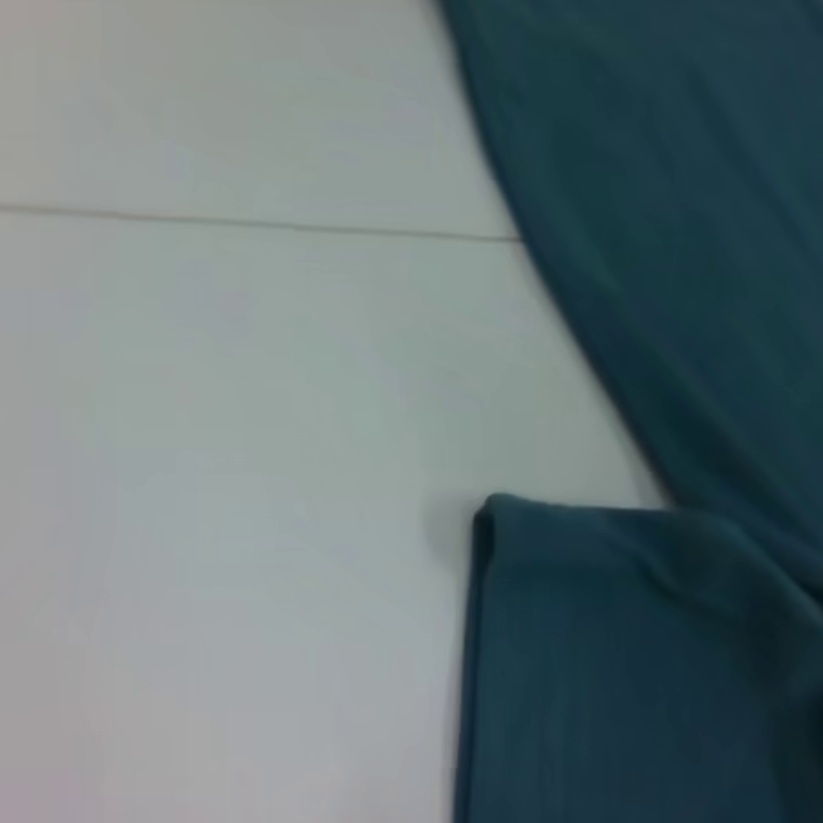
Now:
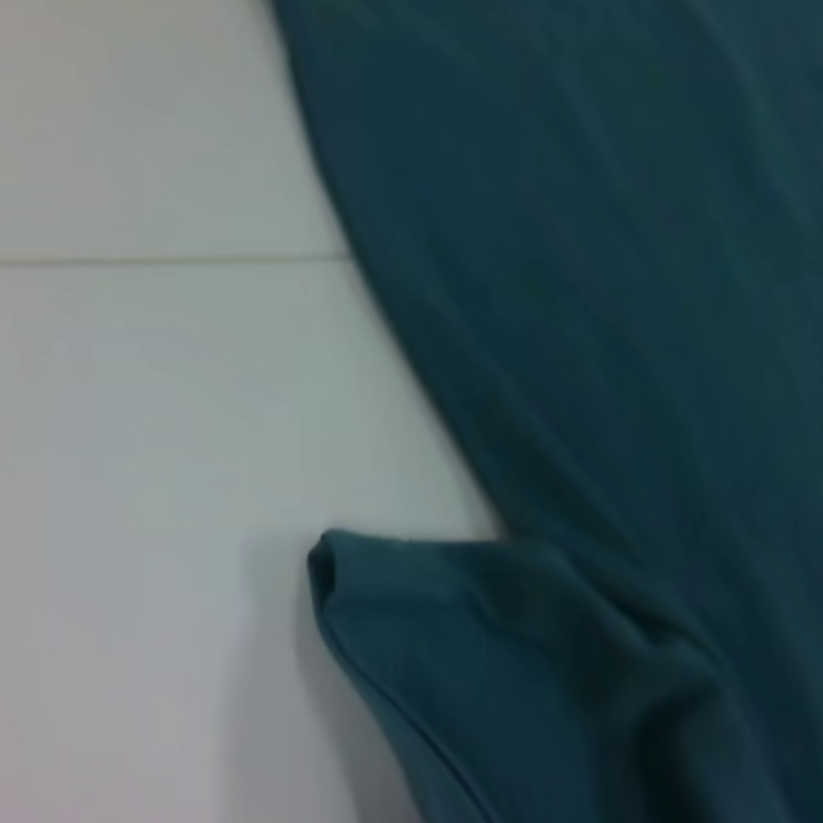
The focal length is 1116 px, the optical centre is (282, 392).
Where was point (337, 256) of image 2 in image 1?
[505, 239]
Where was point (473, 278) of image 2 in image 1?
[638, 271]
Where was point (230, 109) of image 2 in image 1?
[400, 96]
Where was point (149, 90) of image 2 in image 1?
[323, 74]
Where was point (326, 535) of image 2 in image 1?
[490, 499]
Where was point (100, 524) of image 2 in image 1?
[279, 469]
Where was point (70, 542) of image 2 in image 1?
[251, 483]
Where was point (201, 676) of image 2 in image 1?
[375, 620]
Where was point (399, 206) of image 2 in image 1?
[565, 198]
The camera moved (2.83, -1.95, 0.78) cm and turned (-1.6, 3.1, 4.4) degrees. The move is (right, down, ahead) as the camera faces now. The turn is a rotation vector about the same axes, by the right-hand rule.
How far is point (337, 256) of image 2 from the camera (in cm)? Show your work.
Same point in image 1: (505, 239)
Lens distortion: small
Corrected for the turn = (505, 239) rotated by (1.6, -3.1, -4.4) degrees = (430, 194)
Shift in x = 430 - 337 = 93 px
Pixels from centre = 430 - 282 = 148 px
Depth = (focal length * move right - pixels from centre * move ahead) / shift = (1116 * 2.83 - 148 * 0.78) / 93 = (3158.28 - 115.44) / 93 = 3042.84 / 93 = 32.7 cm
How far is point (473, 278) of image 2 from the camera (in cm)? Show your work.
Same point in image 1: (638, 271)
Lens distortion: small
Corrected for the turn = (638, 271) rotated by (1.6, -3.1, -4.4) degrees = (562, 217)
Shift in x = 562 - 473 = 89 px
Pixels from centre = 562 - 282 = 280 px
Depth = (focal length * move right - pixels from centre * move ahead) / shift = (1116 * 2.83 - 280 * 0.78) / 89 = (3158.28 - 218.4) / 89 = 2939.88 / 89 = 33.0 cm
